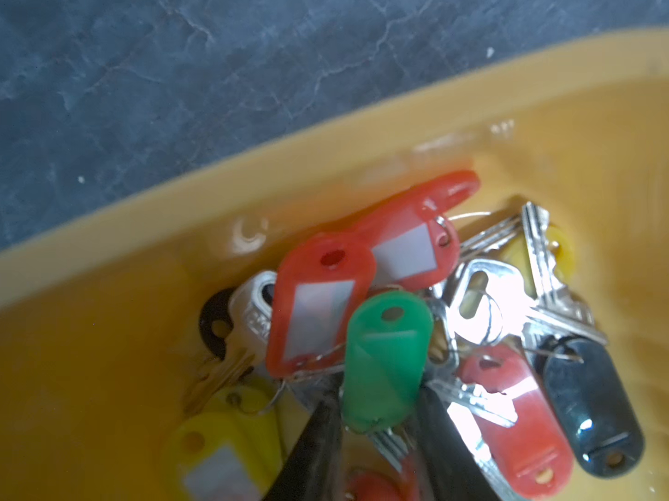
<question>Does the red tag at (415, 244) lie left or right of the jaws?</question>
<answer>right</answer>
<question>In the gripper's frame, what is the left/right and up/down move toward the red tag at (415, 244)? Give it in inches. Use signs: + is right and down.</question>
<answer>[0.4, -1.8]</answer>
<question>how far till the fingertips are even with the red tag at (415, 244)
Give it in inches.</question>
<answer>0.4</answer>
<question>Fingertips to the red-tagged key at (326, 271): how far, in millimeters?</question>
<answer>45</answer>
